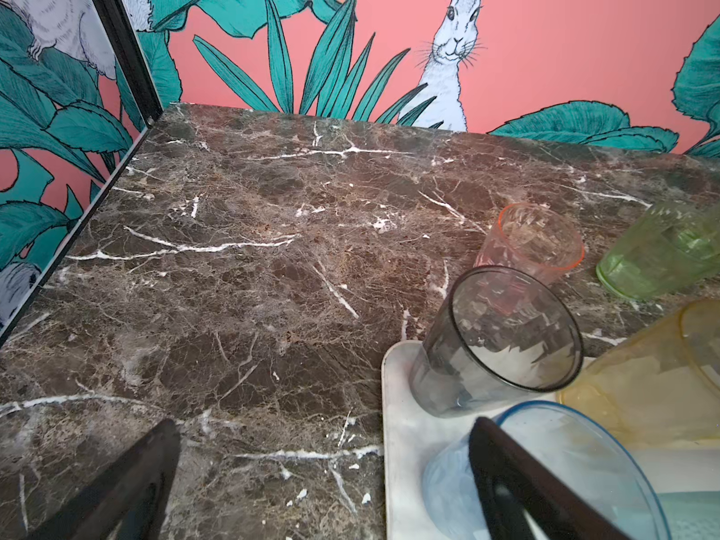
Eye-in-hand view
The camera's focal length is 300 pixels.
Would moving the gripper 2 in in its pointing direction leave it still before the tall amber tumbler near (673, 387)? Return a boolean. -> true
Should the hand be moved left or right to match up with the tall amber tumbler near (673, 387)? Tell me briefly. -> Right.
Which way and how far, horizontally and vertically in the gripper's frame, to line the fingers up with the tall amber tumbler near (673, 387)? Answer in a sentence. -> Move 9.4 in to the right and 3.0 in down.
